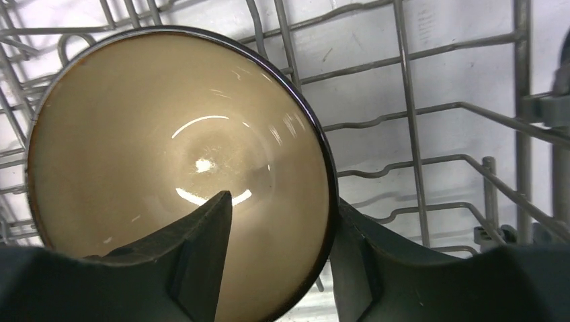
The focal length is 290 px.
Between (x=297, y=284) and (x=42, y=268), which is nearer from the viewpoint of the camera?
(x=42, y=268)

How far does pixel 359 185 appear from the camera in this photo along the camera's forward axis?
0.588 feet

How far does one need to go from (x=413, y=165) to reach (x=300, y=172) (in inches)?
2.96

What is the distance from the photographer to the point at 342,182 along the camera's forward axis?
181 millimetres

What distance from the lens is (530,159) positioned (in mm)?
156

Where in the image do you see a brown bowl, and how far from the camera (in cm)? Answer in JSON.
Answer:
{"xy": [155, 154], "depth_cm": 15.9}

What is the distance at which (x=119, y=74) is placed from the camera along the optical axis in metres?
0.122

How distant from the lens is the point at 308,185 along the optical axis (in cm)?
13.2

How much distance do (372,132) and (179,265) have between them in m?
0.129

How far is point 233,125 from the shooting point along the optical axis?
15.5 centimetres

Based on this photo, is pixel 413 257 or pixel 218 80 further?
pixel 218 80

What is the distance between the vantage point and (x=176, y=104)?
0.147 m

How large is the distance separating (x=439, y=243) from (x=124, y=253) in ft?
0.589

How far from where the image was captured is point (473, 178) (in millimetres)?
167

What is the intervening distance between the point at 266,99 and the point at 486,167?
5.07 inches

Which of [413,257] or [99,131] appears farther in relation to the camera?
[99,131]

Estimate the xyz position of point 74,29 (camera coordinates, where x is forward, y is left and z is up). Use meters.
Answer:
(0.178, 0.129, 0.081)

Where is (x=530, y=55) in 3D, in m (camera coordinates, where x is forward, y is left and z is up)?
(0.145, -0.124, 0.053)
